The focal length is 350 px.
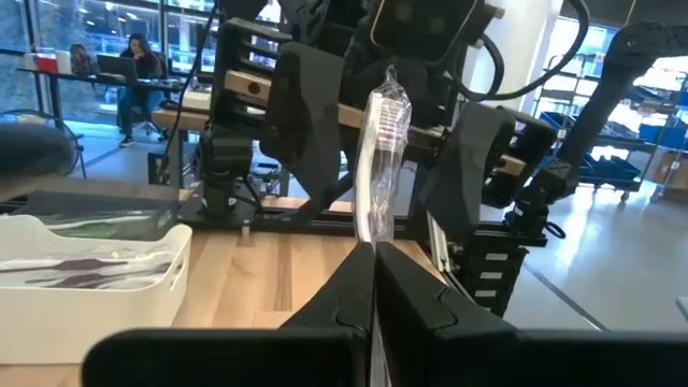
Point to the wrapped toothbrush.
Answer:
(373, 239)

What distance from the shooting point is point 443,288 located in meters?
0.07

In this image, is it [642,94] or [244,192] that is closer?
[244,192]

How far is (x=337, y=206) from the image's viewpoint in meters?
0.73

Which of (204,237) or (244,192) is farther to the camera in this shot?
(244,192)

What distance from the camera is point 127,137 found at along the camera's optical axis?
3.51 m

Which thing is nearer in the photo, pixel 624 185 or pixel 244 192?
pixel 244 192

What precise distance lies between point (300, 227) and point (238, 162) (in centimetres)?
15.3

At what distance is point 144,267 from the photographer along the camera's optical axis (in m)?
0.35

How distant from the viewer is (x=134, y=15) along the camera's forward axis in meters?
3.62

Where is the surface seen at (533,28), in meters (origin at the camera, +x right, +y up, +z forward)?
(2.019, 1.815, 3.715)

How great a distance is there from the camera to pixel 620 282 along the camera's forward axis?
252.3 centimetres

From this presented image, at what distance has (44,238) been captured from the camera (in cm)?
38.2

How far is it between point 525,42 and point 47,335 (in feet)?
14.81

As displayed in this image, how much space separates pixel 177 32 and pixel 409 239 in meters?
4.07

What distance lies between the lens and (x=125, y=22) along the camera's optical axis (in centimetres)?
361.8

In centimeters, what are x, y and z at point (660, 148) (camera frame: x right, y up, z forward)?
(380.4, 58.2, 417.0)

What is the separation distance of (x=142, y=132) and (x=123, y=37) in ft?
3.54
